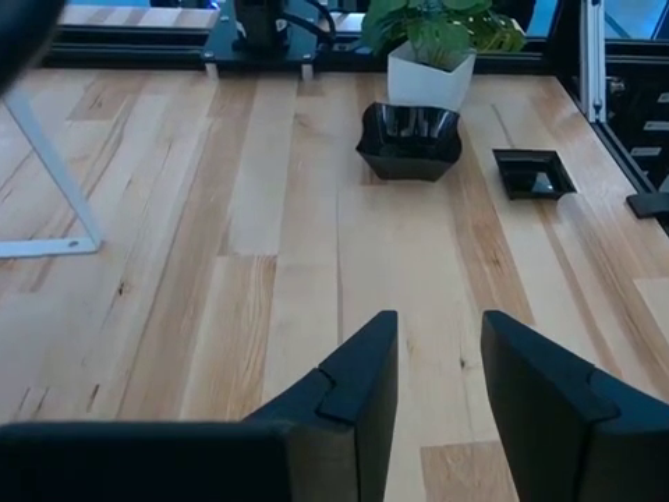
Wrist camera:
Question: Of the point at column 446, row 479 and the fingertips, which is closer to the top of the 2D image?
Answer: The fingertips are closer to the top edge than the point at column 446, row 479.

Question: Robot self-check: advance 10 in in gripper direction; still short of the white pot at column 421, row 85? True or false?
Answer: True

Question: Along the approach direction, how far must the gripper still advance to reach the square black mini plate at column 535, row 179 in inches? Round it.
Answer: 12 in ahead.

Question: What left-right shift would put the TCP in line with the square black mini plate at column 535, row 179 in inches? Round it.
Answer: Around 4 in to the right.

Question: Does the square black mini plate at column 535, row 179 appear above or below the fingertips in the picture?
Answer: In the picture, the square black mini plate at column 535, row 179 is above the fingertips.

